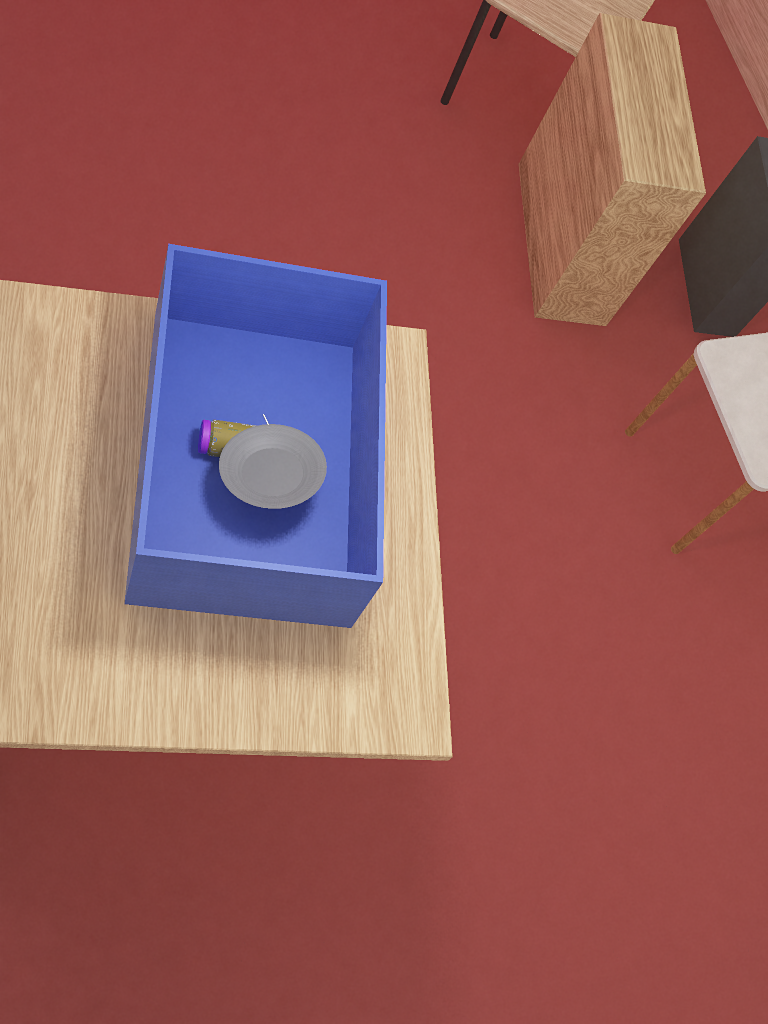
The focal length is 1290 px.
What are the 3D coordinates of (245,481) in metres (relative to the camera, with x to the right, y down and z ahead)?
(-0.245, -0.054, 2.276)

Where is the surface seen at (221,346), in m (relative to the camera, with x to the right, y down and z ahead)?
(-0.312, -0.317, 2.469)

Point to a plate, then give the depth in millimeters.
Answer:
(272, 466), 2302 millimeters

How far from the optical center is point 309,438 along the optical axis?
7.627 ft

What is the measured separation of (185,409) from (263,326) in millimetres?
235

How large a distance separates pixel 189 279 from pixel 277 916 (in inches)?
58.01

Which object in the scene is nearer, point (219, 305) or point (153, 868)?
point (219, 305)

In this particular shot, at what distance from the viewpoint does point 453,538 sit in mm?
3475

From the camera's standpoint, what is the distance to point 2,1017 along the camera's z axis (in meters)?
2.704

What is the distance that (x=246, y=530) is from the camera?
2.319m

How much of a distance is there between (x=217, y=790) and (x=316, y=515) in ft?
3.142

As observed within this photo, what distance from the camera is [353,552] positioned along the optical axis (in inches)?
90.68

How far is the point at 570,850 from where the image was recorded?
318.8 centimetres

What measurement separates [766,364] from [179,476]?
5.871ft

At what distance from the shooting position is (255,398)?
2.440m

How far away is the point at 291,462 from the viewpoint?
7.584 feet

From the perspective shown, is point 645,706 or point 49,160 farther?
point 49,160

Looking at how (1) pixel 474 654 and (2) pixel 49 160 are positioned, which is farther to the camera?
(2) pixel 49 160
